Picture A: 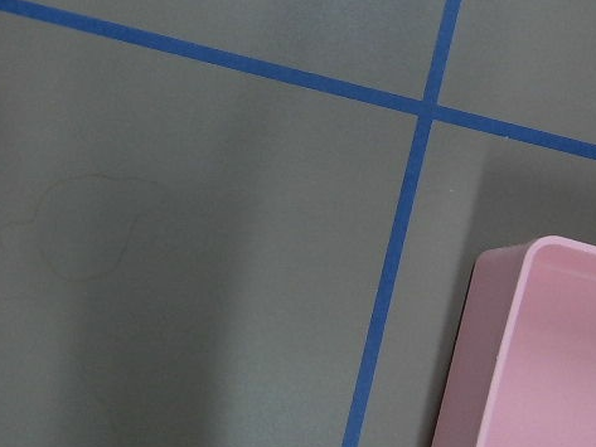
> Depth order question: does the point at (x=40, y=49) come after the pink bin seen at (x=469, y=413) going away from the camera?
Yep
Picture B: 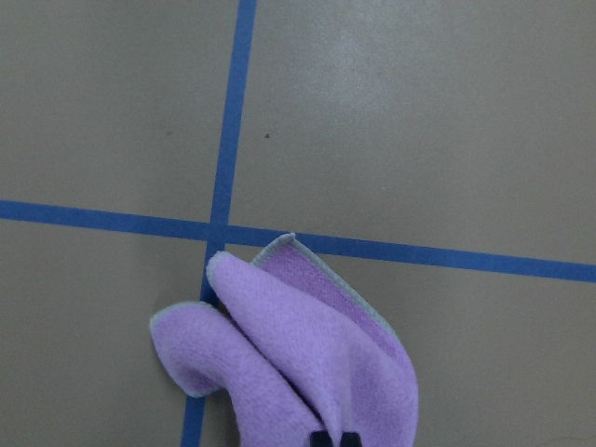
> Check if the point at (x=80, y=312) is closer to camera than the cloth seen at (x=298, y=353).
Nope
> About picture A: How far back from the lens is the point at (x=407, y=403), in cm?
~38.1 cm
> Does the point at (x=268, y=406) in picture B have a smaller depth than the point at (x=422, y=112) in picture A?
Yep
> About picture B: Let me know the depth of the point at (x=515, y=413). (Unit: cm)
~23.7 cm
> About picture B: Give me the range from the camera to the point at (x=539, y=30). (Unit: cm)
~25.1 cm
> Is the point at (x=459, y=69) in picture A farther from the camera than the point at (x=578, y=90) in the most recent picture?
Yep
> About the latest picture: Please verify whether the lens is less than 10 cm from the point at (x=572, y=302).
Nope
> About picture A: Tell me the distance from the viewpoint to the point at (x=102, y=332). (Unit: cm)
~38.0 cm
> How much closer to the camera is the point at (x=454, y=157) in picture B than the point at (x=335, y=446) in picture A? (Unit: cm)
13.7 cm
